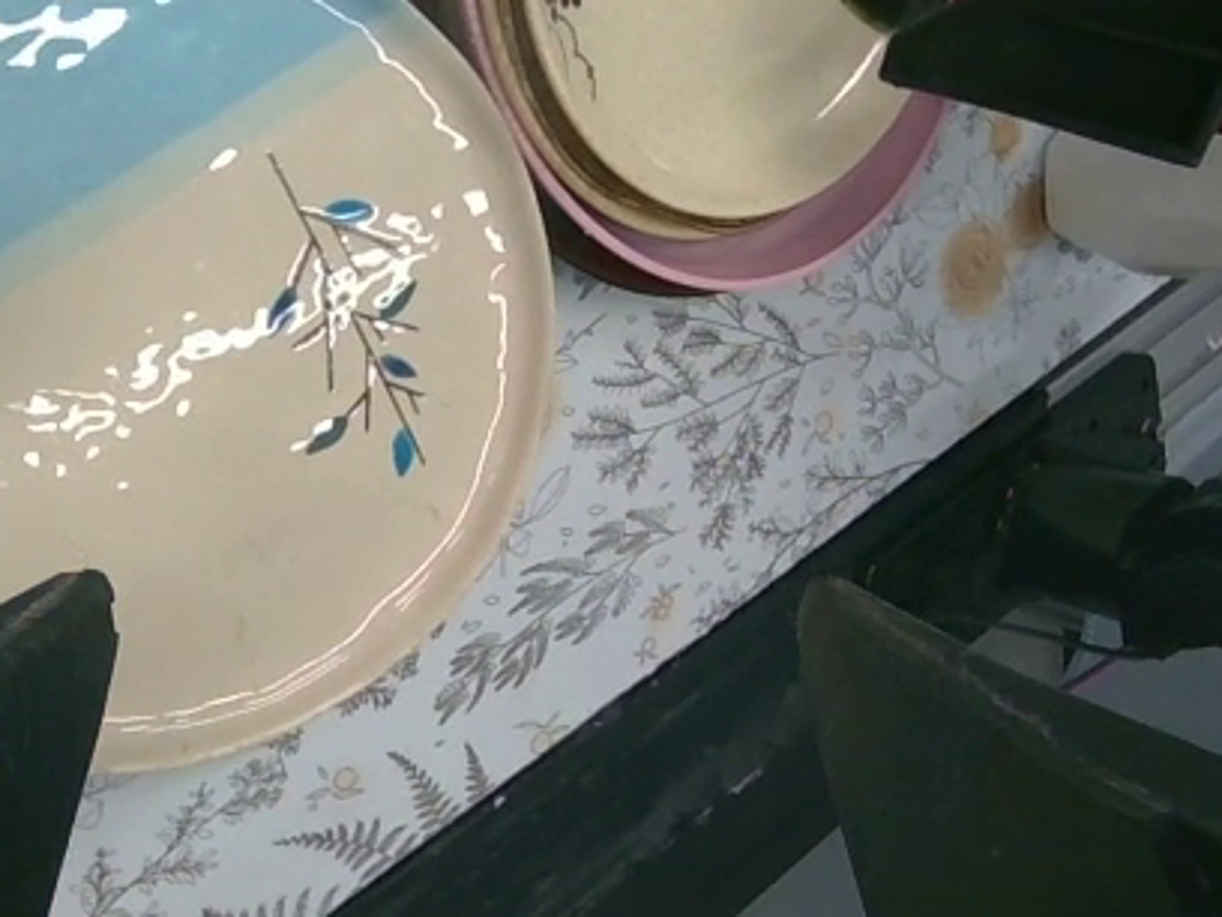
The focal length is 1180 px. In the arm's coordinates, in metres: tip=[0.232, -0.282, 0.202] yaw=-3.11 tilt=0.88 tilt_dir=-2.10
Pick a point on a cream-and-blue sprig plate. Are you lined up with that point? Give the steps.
Cream-and-blue sprig plate: pixel (100, 334)
Where the gripper would land if lowered straight down: (104, 445)
Gap right in the image ≈ 0.000 m
Gap up in the image ≈ 0.027 m
Image right, in the arm's axes = (cos(yaw), sin(yaw)) = (cos(-3.11), sin(-3.11)) = (-1.000, -0.032)
Image up, in the arm's axes = (-sin(yaw), cos(yaw)) = (0.032, -1.000)
Move = gap right × image right + gap up × image up = 0.000 × (-1.000, -0.032) + 0.027 × (0.032, -1.000) = (0.001, -0.027) m
Target = tip + move = (0.232, -0.282) + (0.001, -0.027) = (0.233, -0.309) m
Length of the move = √(0.001² + (-0.027)²) = 0.027 m
Lined up (within 0.02 m)? 0.027 ≥ 0.02, so no
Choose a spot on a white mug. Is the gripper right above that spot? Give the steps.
White mug: pixel (1208, 199)
Where the gripper would land if lowered straight down: (104, 445)
Gap right in the image ≈ 0.376 m
Gap up in the image ≈ 0.066 m
Image right, in the arm's axes = (cos(yaw), sin(yaw)) = (cos(-3.11), sin(-3.11)) = (-1.000, -0.032)
Image up, in the arm's axes = (-sin(yaw), cos(yaw)) = (0.032, -1.000)
Move = gap right × image right + gap up × image up = 0.376 × (-1.000, -0.032) + 0.066 × (0.032, -1.000) = (-0.374, -0.078) m
Target = tip + move = (0.232, -0.282) + (-0.374, -0.078) = (-0.142, -0.360) m
Length of the move = √((-0.374)² + (-0.078)²) = 0.382 m
Lined up (within 0.02 m)? 0.382 ≥ 0.02, so no
